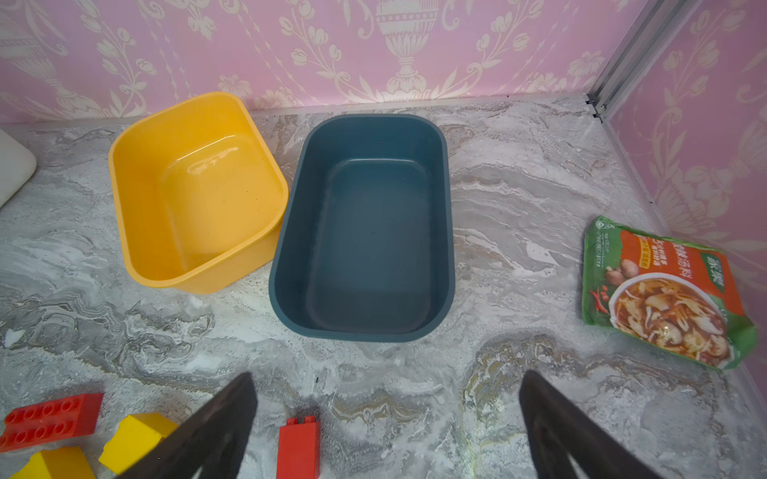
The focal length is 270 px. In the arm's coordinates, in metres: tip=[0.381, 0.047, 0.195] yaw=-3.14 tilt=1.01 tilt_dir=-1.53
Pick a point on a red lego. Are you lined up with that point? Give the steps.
Red lego: at (299, 436)
Spot straight below the gripper: (393, 397)
Offset right in the image ≈ -0.079 m
Offset up in the image ≈ -0.026 m
Image right, in the arm's axes = (cos(yaw), sin(yaw)) = (cos(-3.14), sin(-3.14)) = (-1.000, -0.002)
Image up, in the arm's axes = (-sin(yaw), cos(yaw)) = (0.002, -1.000)
Move = offset right * image right + offset up * image up = -0.079 * (-1.000, -0.002) + (-0.026) * (0.002, -1.000) = (0.079, 0.026) m
New position = tip + move = (0.381, 0.047) + (0.079, 0.026) = (0.460, 0.073) m
Length of the move = sqrt(0.079^2 + 0.026^2) = 0.083 m
Lined up (within 0.02 m)? 0.083 >= 0.02, so no
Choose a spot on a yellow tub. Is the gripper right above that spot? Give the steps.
Yellow tub: at (198, 180)
Spot straight below the gripper: (393, 397)
Offset right in the image ≈ -0.266 m
Offset up in the image ≈ 0.248 m
Image right, in the arm's axes = (cos(yaw), sin(yaw)) = (cos(-3.14), sin(-3.14)) = (-1.000, -0.002)
Image up, in the arm's axes = (-sin(yaw), cos(yaw)) = (0.002, -1.000)
Move = offset right * image right + offset up * image up = -0.266 * (-1.000, -0.002) + 0.248 * (0.002, -1.000) = (0.266, -0.247) m
New position = tip + move = (0.381, 0.047) + (0.266, -0.247) = (0.647, -0.200) m
Length of the move = sqrt(0.266^2 + (-0.247)^2) = 0.363 m
Lined up (within 0.02 m)? 0.363 >= 0.02, so no
